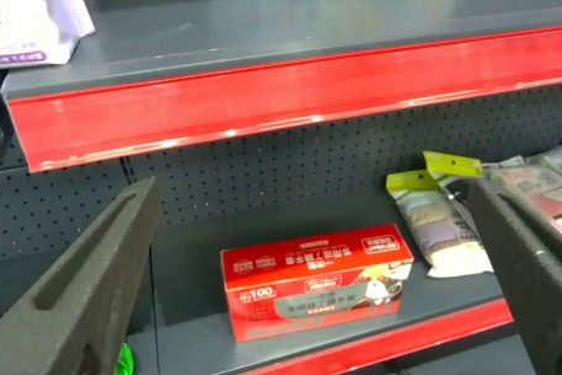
The estimated length of the red box at pixel [312, 282] is 232 mm.
Seen from the camera, the red box at pixel [312, 282] lies at a depth of 491 mm.
